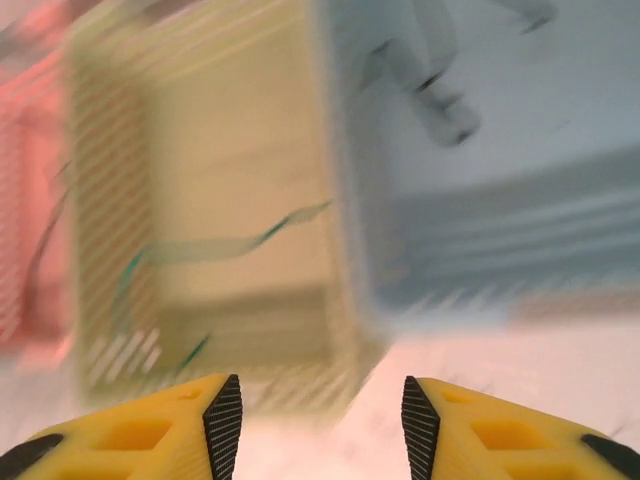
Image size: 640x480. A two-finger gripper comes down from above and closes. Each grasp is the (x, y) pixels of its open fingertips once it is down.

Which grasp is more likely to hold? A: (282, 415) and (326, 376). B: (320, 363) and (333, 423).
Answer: B

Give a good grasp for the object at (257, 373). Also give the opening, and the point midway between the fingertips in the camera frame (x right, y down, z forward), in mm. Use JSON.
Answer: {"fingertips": [[298, 362], [309, 431]], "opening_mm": 39, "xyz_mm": [-9, 90, 229]}

